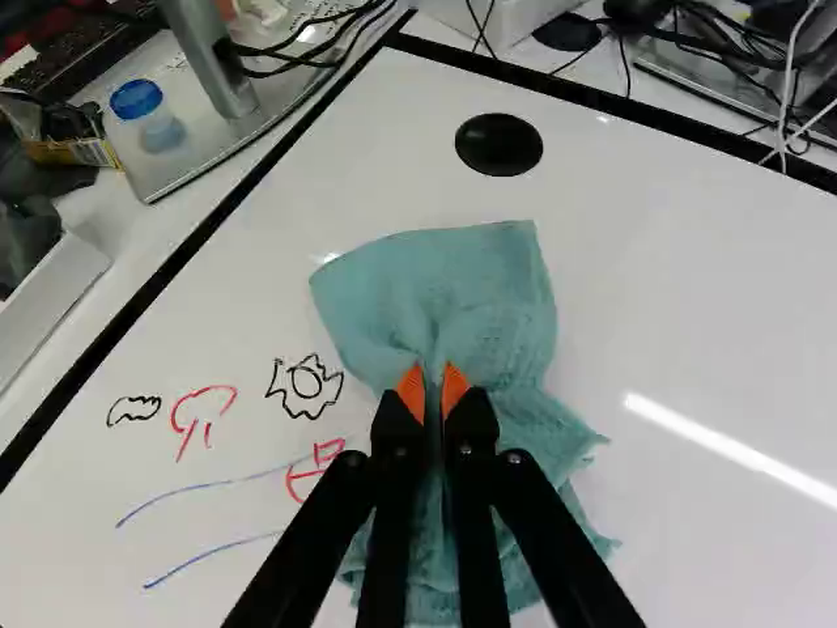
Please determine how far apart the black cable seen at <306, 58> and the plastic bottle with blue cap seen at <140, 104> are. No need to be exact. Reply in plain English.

Straight-line distance, the black cable seen at <306, 58> to the plastic bottle with blue cap seen at <140, 104>: 209 mm.

